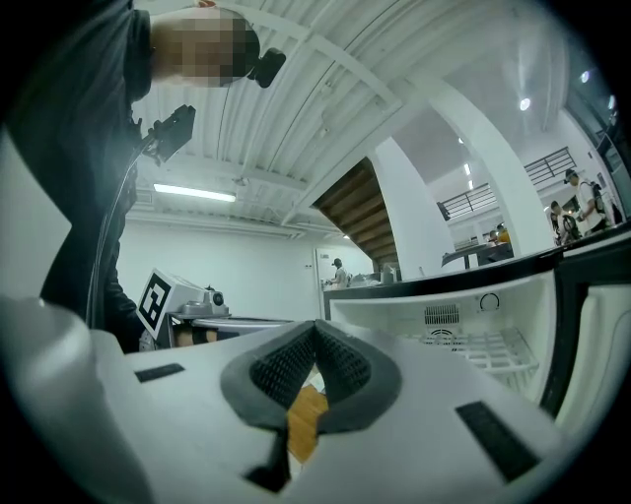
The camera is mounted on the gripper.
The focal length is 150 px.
Prompt: The point at [351, 295] or the point at [342, 226]: which one is nearer the camera?
A) the point at [342, 226]
B) the point at [351, 295]
Response: B)

Prompt: What's the depth of the point at [207, 159] in this frame?
A) 1.6 metres
B) 3.1 metres
C) 0.8 metres
Response: A)

Prompt: Is the point at [339, 245] further back in the scene than the point at [231, 135]?
A) No
B) Yes
Response: B)

Prompt: What's the 3D distance the point at [351, 295] to the point at [387, 271]?
A) 2.3 metres
B) 1.1 metres
Response: B)

